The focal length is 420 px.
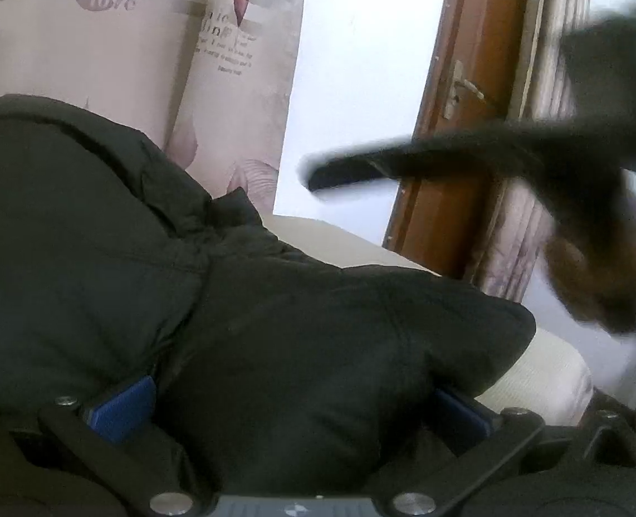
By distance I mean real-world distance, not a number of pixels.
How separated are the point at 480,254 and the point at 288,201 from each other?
34.43 inches

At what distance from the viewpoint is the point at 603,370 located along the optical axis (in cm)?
156.5

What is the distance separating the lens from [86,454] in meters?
0.068

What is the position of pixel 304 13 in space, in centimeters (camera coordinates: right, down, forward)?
(-1.9, -47.9, 72.0)

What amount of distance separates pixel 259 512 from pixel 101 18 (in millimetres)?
640

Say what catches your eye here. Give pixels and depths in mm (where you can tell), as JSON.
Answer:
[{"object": "big black padded jacket", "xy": [88, 268]}, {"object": "patterned pink curtain", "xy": [77, 40], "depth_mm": 461}, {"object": "cream cushioned seat", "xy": [544, 375]}, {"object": "brown wooden door", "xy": [472, 96], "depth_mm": 1196}]

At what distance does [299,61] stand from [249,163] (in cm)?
23.1

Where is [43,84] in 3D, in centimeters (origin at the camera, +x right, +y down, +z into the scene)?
(-37.3, -25.0, 45.5)

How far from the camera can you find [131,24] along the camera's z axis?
50.8cm

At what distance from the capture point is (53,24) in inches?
16.65

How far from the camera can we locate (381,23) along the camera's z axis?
871mm

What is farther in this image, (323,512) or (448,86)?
(448,86)

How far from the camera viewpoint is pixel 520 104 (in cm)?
131.1

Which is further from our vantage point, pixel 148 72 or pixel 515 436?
pixel 148 72

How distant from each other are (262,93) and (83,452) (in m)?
0.716

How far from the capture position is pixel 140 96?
569mm

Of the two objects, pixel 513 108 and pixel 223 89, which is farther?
pixel 513 108

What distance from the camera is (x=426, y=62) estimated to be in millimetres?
1039
